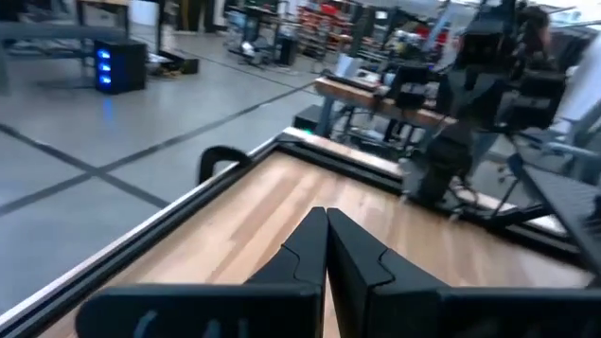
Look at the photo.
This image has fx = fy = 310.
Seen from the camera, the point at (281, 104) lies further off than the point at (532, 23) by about 368.6 centimetres.
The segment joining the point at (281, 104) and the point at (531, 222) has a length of 363.5 centimetres.
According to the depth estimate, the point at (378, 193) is 66.5 centimetres from the camera.
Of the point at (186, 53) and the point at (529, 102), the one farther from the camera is the point at (186, 53).
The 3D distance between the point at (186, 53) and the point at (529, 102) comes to 513.8 centimetres.
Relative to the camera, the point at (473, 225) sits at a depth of 63.8 centimetres.
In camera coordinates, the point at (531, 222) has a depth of 65.9 centimetres.
